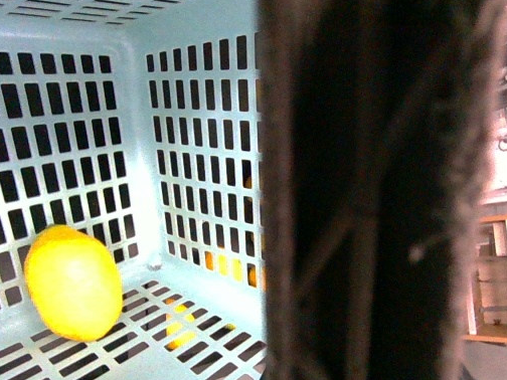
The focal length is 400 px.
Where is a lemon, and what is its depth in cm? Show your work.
Pixel: (72, 282)
Edge pixels: (47, 229), (101, 336)
Size in the image = sqrt((101 - 47)^2 + (336 - 229)^2) = 120 px
Real size: about 8.6 cm
Distance = focal length * real size / size in the image = 400 * 8.6 / 120 = 28.7 cm
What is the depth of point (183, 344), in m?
0.296
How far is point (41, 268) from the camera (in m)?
0.271
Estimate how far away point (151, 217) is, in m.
0.362
